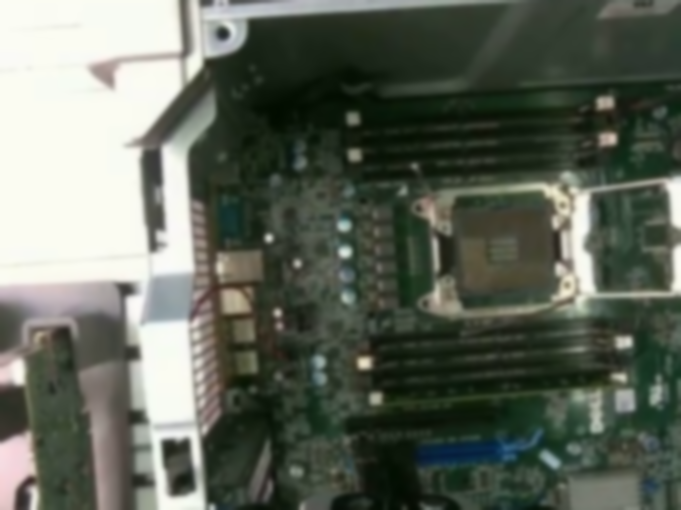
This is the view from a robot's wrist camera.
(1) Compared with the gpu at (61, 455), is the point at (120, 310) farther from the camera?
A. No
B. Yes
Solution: B.
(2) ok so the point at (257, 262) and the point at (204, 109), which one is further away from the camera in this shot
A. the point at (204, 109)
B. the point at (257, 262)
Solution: B.
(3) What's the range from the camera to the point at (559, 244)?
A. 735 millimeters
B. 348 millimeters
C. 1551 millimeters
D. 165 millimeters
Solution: B.
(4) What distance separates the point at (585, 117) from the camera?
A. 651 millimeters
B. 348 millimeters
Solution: B.
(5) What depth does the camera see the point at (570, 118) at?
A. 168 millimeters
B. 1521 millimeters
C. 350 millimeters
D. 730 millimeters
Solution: C.
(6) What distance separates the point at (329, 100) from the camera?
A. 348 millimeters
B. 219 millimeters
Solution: A.
